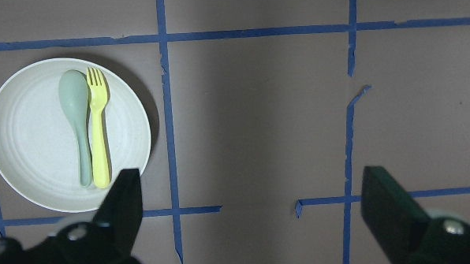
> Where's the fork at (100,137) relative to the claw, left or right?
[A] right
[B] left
[B] left
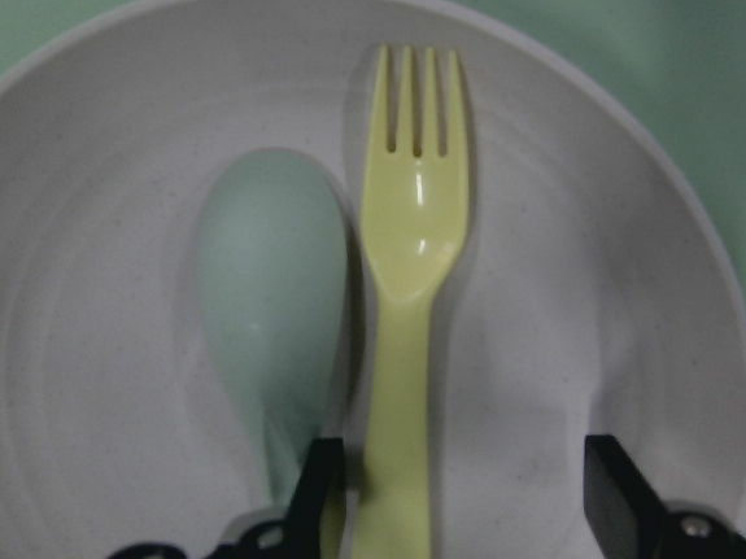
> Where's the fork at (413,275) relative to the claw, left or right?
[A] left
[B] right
[A] left
